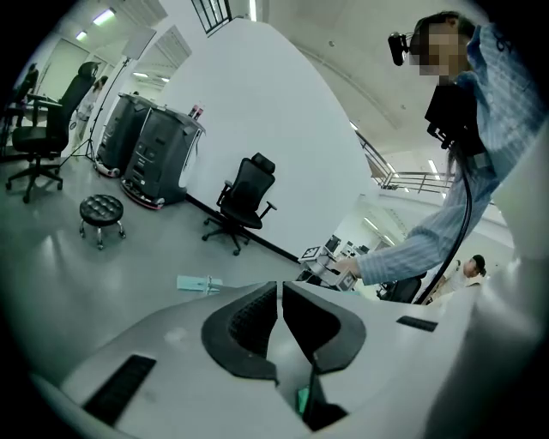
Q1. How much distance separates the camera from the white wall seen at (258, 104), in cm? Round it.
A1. 146cm.

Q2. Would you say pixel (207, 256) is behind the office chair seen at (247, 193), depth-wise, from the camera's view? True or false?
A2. False.

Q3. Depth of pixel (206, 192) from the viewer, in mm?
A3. 1794mm.

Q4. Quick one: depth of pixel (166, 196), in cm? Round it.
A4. 128cm.

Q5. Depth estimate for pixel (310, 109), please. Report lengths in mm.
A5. 1520mm.

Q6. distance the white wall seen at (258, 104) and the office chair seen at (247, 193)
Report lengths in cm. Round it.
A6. 130cm.

